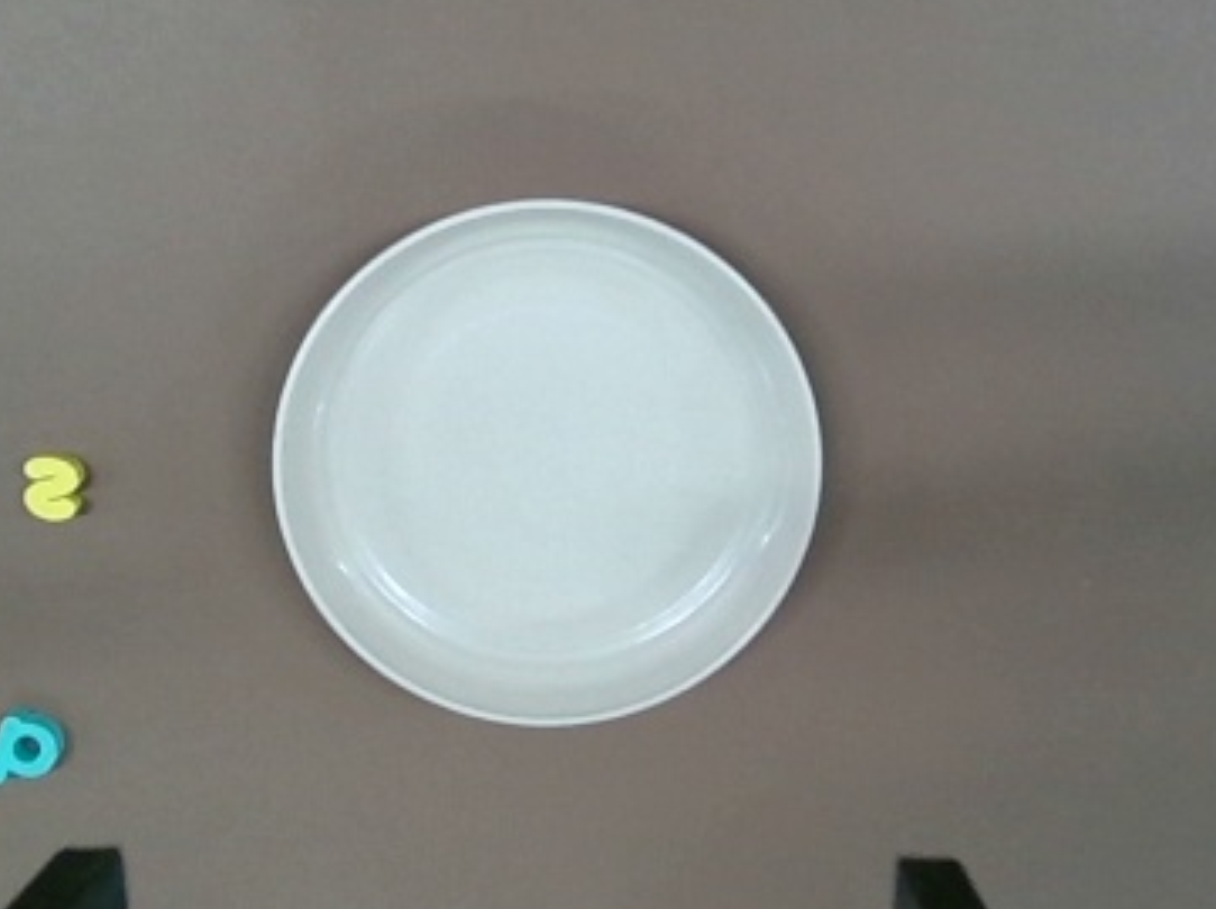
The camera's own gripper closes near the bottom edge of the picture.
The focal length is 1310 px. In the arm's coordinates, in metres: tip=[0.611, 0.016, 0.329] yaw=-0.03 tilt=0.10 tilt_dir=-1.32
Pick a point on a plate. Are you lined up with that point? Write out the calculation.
Plate: pixel (550, 449)
Going straight down, the gripper lands at: (543, 384)
Gap right in the image ≈ 0.002 m
Gap up in the image ≈ -0.026 m
Image right, in the arm's axes = (cos(yaw), sin(yaw)) = (cos(-0.03), sin(-0.03)) = (1.000, -0.030)
Image up, in the arm's axes = (-sin(yaw), cos(yaw)) = (0.030, 1.000)
Move = gap right × image right + gap up × image up = 0.002 × (1.000, -0.030) + (-0.026) × (0.030, 1.000) = (0.001, -0.026) m
Target = tip + move = (0.611, 0.016) + (0.001, -0.026) = (0.612, -0.010) m
Distance to move = √(0.001² + (-0.026)²) = 0.026 m
Lined up (within 0.02 m)? 0.026 ≥ 0.02, so no
